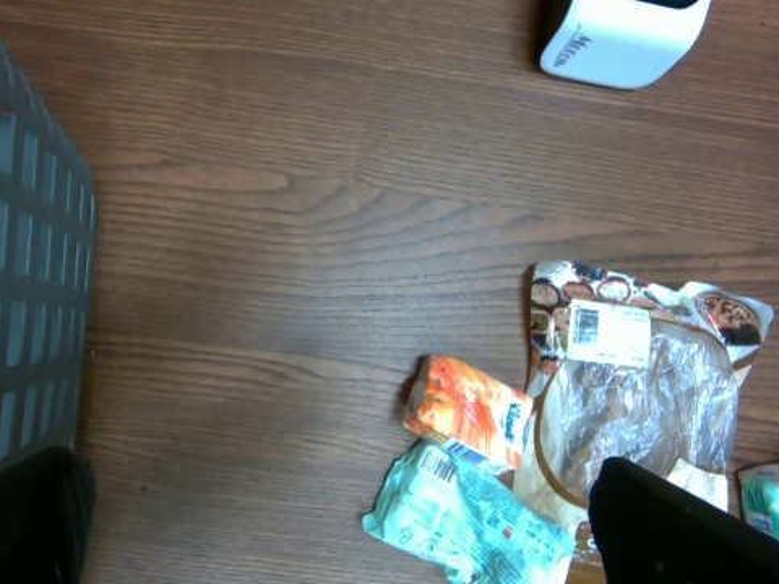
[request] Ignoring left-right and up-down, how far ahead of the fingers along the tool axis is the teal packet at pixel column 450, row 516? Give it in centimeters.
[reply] 17 centimeters.
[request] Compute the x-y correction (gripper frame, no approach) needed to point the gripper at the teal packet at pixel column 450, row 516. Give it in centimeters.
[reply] Right 7 centimeters, down 20 centimeters.
